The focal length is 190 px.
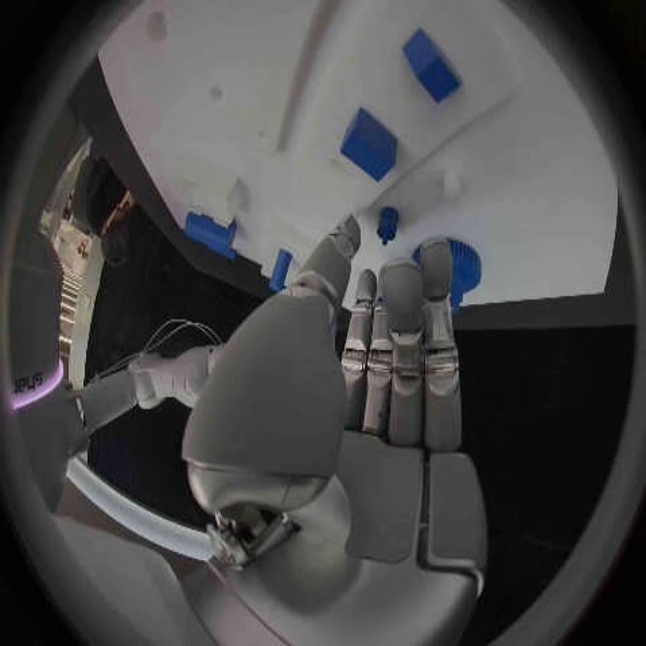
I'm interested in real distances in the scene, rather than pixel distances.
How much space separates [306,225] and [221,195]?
79mm

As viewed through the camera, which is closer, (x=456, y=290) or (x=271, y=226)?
(x=456, y=290)

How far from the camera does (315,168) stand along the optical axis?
3.87 inches

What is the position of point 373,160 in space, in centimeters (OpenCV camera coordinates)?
(1.9, -5.4, 6.2)

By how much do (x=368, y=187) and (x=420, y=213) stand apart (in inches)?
1.52

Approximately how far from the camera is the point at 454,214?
91 mm

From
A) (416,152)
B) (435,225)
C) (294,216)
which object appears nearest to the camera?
(416,152)

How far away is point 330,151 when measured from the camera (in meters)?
0.081

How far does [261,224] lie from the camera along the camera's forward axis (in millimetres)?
181

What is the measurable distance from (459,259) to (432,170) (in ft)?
0.191

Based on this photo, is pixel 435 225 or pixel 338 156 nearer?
pixel 338 156

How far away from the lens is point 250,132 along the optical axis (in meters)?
0.080

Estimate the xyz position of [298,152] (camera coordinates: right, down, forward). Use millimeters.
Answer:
(-17, -84, 92)

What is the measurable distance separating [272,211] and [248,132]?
77 mm

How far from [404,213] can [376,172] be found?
0.178 feet

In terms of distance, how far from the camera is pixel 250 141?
8.8 cm

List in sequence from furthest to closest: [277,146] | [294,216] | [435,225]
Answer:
[294,216]
[435,225]
[277,146]

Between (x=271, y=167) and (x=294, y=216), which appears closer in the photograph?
(x=271, y=167)

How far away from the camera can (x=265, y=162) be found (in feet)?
0.342

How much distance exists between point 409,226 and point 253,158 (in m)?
0.119

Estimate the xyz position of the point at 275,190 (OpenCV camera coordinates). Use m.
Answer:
(-0.041, -0.086, 0.129)

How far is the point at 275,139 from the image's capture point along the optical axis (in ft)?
0.268

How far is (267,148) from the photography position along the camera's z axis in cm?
8.8
